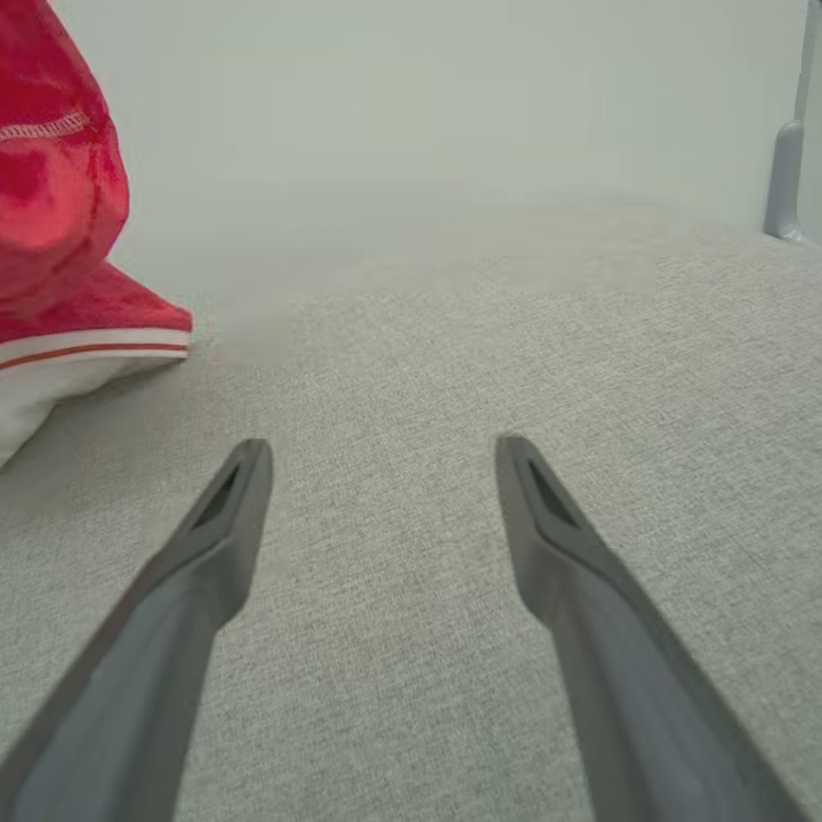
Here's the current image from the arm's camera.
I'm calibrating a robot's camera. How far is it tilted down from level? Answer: 39 degrees
